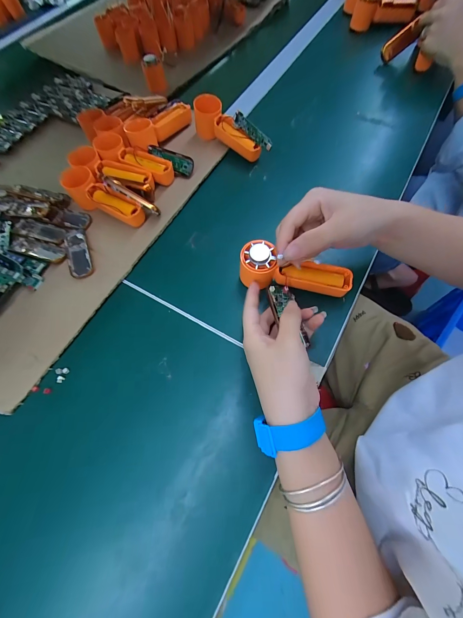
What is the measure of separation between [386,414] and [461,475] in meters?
0.122

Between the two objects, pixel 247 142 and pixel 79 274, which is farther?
pixel 247 142

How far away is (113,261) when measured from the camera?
13.71 inches

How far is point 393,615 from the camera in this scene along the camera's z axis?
17.7cm

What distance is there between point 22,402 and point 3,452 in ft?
0.179

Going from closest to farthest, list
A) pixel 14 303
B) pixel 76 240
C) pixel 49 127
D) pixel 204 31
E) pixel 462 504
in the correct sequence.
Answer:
pixel 462 504
pixel 14 303
pixel 76 240
pixel 49 127
pixel 204 31

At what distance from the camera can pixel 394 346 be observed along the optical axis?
41.3cm

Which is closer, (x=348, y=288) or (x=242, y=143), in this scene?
(x=348, y=288)

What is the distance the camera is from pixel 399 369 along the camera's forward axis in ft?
1.275

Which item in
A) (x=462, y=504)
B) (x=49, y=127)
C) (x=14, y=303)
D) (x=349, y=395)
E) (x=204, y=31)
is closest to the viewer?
(x=462, y=504)

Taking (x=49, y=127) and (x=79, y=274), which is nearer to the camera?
(x=79, y=274)

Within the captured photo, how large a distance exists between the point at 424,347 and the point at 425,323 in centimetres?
53.2

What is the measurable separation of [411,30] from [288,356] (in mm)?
681

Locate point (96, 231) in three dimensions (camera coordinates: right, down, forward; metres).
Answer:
(-0.199, -0.114, 0.372)

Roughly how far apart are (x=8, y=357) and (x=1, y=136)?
1.440 ft

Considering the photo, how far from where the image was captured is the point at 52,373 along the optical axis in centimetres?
29.1

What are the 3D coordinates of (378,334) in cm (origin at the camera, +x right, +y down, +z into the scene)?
(25.1, 4.3, 43.2)

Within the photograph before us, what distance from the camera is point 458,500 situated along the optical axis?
0.509ft

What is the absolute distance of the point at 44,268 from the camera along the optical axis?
34.1cm

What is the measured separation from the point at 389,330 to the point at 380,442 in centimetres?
24.4

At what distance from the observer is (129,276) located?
1.113ft

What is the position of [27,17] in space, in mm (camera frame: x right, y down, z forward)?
(-572, -818, 712)

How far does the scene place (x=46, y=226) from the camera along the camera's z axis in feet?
1.225
